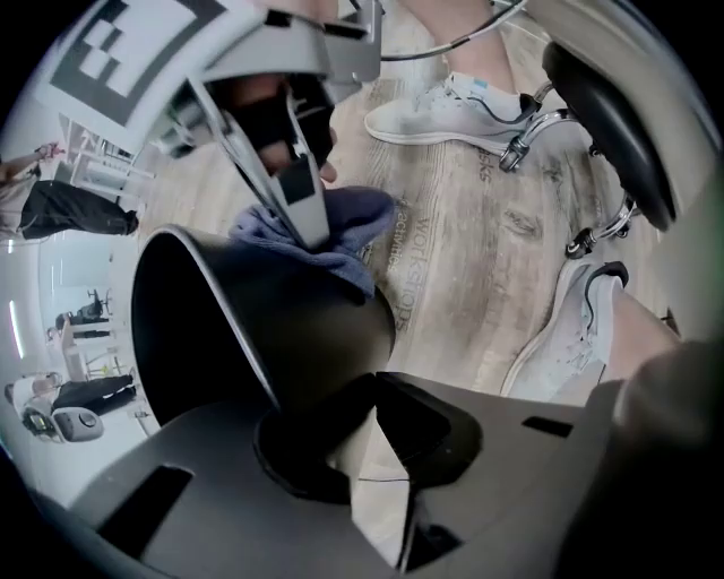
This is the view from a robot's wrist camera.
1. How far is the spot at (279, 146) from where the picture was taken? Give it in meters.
0.065 meters
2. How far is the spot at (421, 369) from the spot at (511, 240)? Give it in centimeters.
26.9 centimeters
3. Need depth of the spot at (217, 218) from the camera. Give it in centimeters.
37.9 centimeters
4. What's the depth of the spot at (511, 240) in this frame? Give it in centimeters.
22.8 centimeters
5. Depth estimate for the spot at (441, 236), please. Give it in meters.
0.258 meters
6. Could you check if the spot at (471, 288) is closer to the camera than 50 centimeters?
yes
